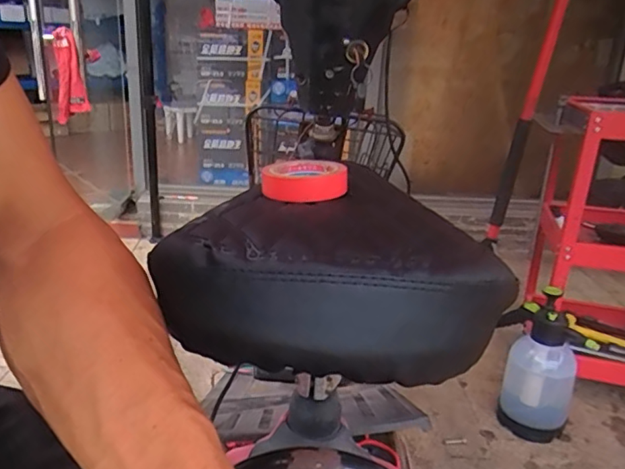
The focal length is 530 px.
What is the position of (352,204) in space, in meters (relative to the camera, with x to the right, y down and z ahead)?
(0.025, -0.019, 0.333)

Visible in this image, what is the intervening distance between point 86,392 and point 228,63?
73.51 inches

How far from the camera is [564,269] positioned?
134.4cm

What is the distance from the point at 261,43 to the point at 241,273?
1793mm

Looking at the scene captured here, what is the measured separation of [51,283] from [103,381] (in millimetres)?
62

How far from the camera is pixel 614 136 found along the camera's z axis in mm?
1217

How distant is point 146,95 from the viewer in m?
1.858

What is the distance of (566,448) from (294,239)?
121.0 centimetres

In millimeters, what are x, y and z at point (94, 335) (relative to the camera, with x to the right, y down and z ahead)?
(-105, 49, 249)

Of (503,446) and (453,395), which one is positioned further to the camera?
(453,395)

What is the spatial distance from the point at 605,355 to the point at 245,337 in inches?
53.31

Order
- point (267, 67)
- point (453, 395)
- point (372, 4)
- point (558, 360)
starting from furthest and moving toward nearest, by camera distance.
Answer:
point (267, 67)
point (453, 395)
point (558, 360)
point (372, 4)

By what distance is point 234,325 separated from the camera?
26.7 centimetres

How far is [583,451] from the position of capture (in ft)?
4.025

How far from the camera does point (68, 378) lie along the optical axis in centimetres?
24.5

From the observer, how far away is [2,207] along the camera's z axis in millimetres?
270

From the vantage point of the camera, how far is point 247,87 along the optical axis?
197.3cm

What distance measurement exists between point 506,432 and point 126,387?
3.962 feet

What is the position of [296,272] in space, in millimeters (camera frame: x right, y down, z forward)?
(-8, 18, 254)

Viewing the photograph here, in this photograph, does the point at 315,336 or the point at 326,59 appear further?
the point at 326,59

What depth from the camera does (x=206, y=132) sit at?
206.2 cm

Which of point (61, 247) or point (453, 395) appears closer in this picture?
point (61, 247)

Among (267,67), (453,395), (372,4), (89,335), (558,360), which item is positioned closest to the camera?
(89,335)
